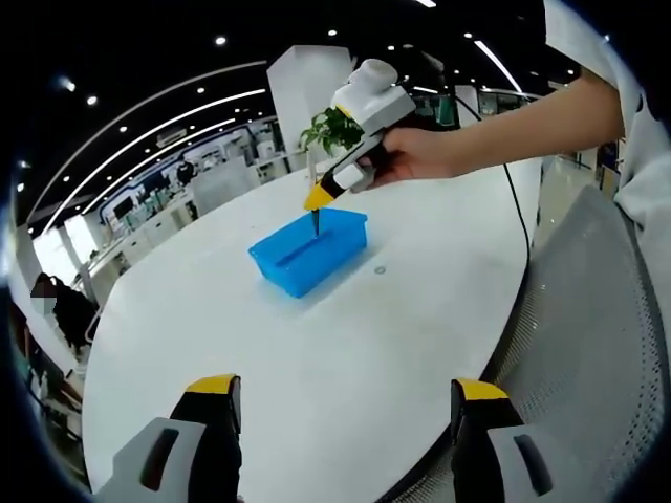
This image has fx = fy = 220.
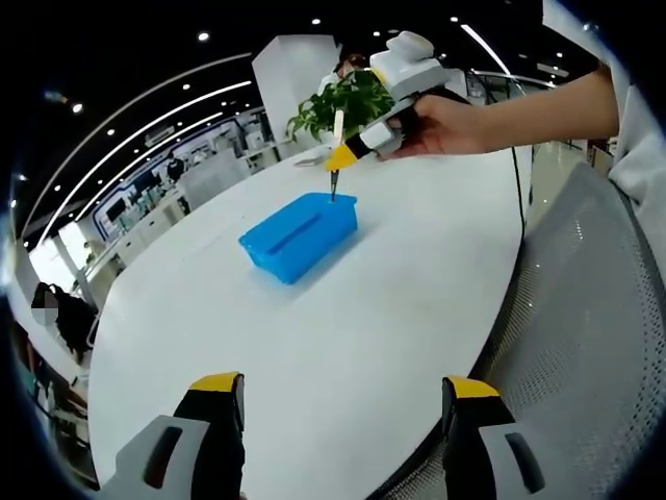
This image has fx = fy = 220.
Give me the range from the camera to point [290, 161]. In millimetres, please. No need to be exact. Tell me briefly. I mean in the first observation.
The depth of point [290, 161] is 3300 millimetres.
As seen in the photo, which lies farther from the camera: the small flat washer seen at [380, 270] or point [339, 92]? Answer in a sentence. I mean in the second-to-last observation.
For the small flat washer seen at [380, 270] versus point [339, 92], the deeper object is the small flat washer seen at [380, 270].
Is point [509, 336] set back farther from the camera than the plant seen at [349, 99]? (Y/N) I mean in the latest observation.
N
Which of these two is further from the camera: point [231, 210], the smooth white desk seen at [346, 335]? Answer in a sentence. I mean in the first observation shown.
Of the two, point [231, 210] and the smooth white desk seen at [346, 335], the farther is point [231, 210].
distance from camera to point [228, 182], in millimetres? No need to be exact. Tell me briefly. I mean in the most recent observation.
The distance from the camera to point [228, 182] is 1416 millimetres.
